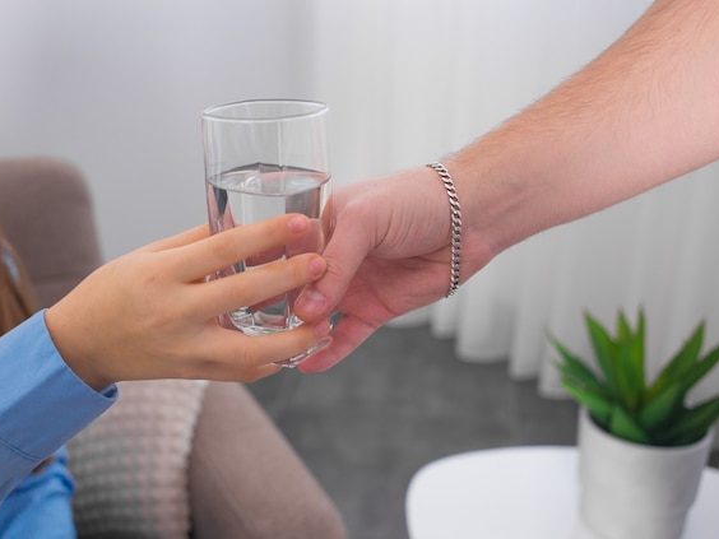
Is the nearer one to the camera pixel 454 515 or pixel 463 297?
pixel 454 515

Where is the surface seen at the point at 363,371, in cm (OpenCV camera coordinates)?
(1, 32, 270)

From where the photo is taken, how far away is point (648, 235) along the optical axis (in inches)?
87.9

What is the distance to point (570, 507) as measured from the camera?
126 cm

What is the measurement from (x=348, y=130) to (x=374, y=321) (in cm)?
182

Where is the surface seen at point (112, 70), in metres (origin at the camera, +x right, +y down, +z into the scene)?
(-0.69, -0.55, 2.36)

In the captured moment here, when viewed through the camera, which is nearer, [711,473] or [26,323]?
[26,323]

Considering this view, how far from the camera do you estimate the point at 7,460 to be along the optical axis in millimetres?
777

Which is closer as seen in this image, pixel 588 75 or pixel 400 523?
pixel 588 75

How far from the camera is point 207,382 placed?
56.4 inches

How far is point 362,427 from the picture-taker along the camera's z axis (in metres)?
2.40

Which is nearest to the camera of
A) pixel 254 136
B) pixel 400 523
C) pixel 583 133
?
pixel 254 136

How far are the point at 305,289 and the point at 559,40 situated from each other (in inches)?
66.8

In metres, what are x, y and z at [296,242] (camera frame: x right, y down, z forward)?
(-0.05, -0.02, 0.73)

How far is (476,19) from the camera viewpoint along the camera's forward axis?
7.84 feet

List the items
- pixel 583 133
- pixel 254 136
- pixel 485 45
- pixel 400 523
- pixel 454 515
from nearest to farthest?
1. pixel 254 136
2. pixel 583 133
3. pixel 454 515
4. pixel 400 523
5. pixel 485 45

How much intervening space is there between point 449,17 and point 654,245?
2.89 feet

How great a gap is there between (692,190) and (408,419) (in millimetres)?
982

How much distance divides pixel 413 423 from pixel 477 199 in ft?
4.91

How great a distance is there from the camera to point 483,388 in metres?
2.58

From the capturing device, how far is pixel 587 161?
3.21 ft

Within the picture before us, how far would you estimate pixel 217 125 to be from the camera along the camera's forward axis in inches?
27.2

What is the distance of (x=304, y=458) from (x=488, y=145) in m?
1.44
